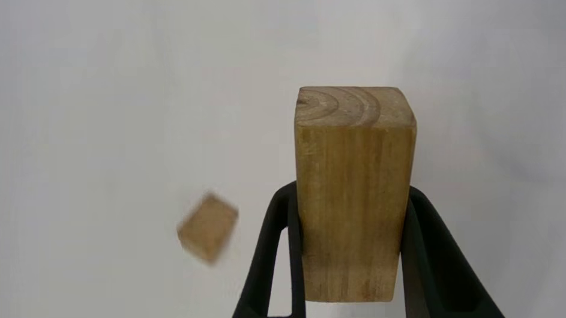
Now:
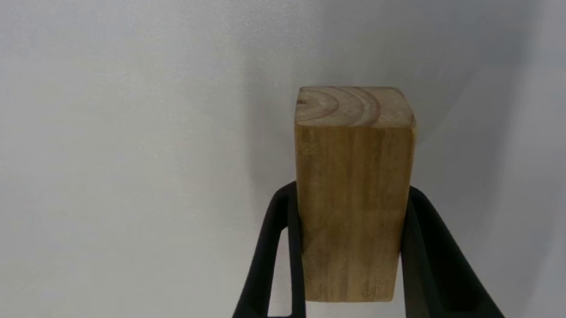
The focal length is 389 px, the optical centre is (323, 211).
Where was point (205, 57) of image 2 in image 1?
out of view
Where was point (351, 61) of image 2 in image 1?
out of view
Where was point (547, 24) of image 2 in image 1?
out of view
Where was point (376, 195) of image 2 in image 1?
moved
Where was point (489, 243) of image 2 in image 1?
out of view
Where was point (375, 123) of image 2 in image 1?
moved
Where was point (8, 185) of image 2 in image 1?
out of view
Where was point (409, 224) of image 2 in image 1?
on the gripper
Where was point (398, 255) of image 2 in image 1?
on the gripper
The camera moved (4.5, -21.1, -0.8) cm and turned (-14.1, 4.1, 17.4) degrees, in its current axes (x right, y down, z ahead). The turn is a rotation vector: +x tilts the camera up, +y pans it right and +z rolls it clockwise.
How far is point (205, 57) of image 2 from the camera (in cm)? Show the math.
Same point in image 1: out of view, so can't triangulate
Depth ~ 12.2 cm
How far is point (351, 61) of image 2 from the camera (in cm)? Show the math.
Same point in image 1: out of view, so can't triangulate
Depth ~ 12.0 cm
